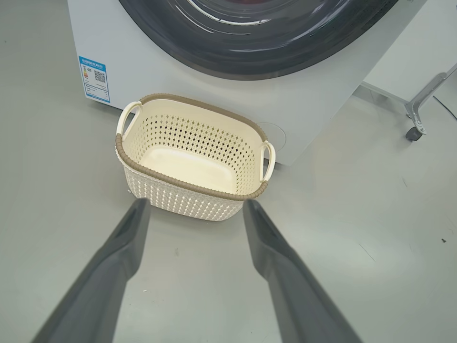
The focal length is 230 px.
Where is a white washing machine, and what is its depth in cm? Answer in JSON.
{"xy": [314, 99], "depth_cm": 47.9}
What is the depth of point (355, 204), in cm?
67.7
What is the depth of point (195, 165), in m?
0.612
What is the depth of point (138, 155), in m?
0.540
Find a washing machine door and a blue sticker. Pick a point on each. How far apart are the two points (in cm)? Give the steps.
Washing machine door: pixel (257, 62), depth ≈ 40.0 cm
Blue sticker: pixel (93, 78), depth ≈ 55.8 cm
Difference in the image plane ≈ 36.1 cm
Depth difference = 55.8 − 40.0 = 15.8 cm
Straight-line distance = √(difference in the image plane² + depth difference²) = √(36.1² + 15.8²) = 39.4 cm
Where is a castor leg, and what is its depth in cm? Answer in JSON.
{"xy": [415, 129], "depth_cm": 95.6}
